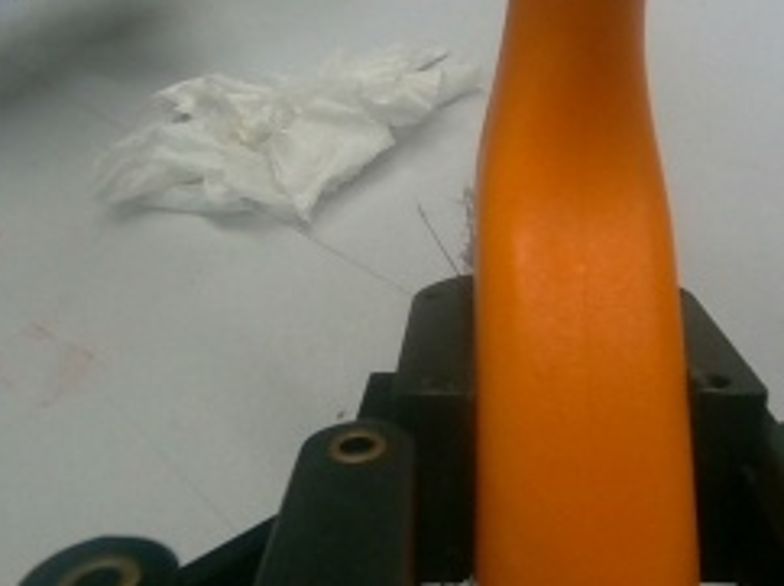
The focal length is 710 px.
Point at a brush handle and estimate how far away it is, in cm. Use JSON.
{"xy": [581, 293], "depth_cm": 7.8}
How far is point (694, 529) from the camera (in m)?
0.071
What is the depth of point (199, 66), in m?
0.386
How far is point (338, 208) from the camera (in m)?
0.285
